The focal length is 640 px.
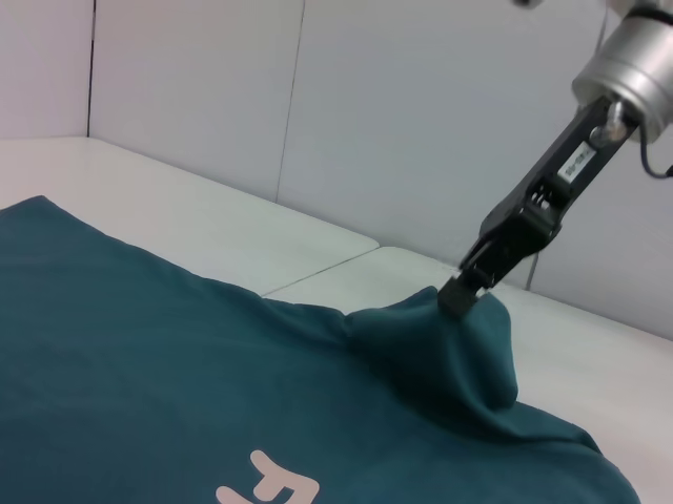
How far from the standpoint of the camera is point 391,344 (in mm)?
507

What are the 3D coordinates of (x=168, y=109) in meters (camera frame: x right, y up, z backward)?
(-0.259, 0.236, -1.033)

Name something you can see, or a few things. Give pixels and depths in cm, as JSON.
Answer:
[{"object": "shirt", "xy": [126, 356], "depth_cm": 47.5}]

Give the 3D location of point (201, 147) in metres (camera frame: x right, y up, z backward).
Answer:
(-0.204, 0.173, -1.018)

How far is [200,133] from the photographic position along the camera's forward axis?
1.01 meters

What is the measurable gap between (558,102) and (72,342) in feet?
1.88

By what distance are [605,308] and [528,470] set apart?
0.39 meters

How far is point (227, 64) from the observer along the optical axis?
96.1 centimetres

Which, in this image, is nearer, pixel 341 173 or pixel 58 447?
pixel 58 447

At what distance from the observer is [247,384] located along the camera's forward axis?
18.39 inches

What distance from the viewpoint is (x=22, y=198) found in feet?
2.50

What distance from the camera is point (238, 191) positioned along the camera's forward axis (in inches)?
38.69

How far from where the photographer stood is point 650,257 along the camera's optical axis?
722 mm

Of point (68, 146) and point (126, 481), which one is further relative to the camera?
point (68, 146)

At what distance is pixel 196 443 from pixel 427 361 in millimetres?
184

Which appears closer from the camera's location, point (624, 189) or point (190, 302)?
point (190, 302)

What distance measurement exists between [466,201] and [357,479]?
0.50m

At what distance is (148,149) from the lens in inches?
42.14
